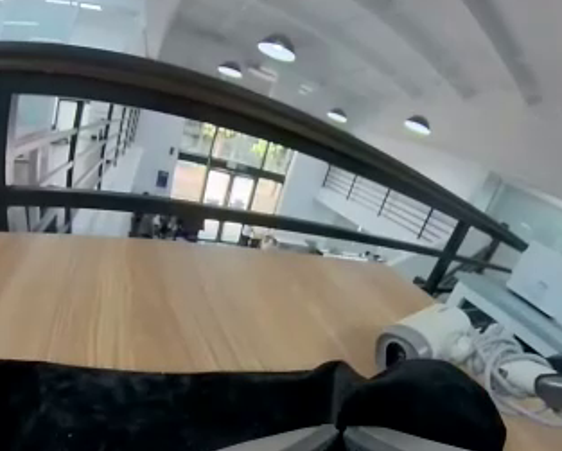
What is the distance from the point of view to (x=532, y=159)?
12.312 feet

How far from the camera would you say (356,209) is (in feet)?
22.15

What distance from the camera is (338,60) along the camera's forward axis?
18.629 ft

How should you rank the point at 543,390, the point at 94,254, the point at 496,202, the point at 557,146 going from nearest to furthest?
the point at 543,390
the point at 94,254
the point at 557,146
the point at 496,202

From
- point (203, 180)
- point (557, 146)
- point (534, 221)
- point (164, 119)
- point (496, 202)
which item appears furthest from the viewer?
point (203, 180)

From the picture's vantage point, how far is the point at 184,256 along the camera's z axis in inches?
15.64

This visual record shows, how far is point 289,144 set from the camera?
22.42 inches

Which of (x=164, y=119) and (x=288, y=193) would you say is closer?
(x=164, y=119)

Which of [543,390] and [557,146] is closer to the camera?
[543,390]

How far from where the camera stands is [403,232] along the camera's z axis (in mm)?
5720

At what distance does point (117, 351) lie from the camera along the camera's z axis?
7.97 inches

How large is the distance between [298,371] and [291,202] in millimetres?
7035

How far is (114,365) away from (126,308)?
0.08 m

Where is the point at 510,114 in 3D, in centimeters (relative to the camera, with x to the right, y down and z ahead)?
(419.6, -242.2, 411.9)

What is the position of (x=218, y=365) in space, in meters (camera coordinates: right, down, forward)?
(-0.059, 0.119, 0.218)

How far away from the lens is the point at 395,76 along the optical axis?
530.5cm

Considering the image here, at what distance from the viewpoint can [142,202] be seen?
491mm

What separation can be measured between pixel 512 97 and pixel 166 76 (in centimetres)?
623.0

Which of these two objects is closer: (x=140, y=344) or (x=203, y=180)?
(x=140, y=344)

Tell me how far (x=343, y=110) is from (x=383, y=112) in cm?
106.2

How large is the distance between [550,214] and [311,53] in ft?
19.19

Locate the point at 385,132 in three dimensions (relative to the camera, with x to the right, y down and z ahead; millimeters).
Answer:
(2459, -2388, 6452)

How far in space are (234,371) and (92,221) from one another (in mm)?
2284
